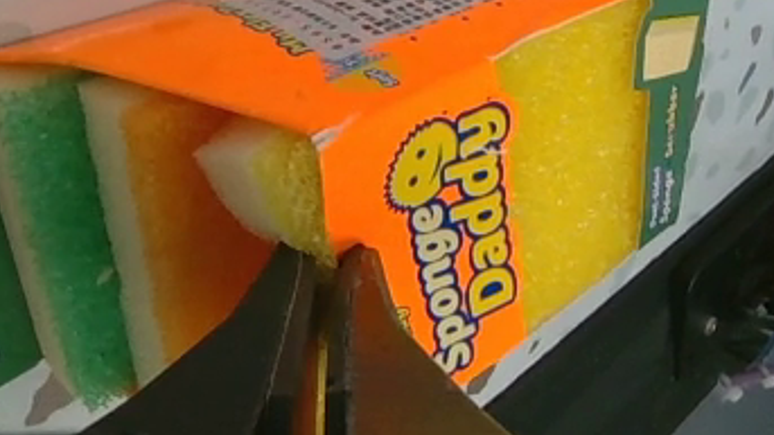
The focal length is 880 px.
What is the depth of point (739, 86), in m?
0.388
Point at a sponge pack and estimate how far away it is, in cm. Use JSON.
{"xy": [463, 100], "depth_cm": 14.9}
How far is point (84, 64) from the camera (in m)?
0.149
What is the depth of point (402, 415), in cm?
7.8
